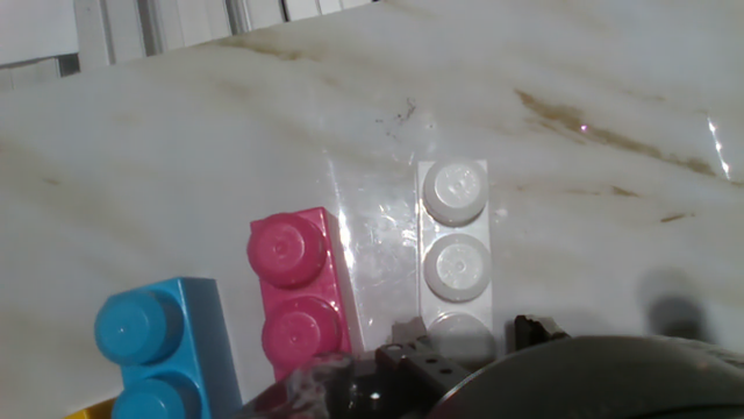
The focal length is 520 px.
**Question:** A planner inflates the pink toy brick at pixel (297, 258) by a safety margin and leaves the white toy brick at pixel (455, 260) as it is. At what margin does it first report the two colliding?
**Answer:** Approximately 2.8 cm.

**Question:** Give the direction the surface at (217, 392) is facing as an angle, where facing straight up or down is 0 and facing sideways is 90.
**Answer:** Approximately 90°.

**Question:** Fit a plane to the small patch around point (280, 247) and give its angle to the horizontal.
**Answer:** Approximately 3°.

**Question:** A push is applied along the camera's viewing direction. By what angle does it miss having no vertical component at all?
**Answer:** Approximately 81°.

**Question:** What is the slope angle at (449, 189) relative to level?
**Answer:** Approximately 4°.

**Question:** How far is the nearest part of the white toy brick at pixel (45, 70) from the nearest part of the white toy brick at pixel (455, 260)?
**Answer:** Approximately 18.6 cm.

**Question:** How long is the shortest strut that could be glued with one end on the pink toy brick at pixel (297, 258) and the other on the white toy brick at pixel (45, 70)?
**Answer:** Approximately 14.2 cm.

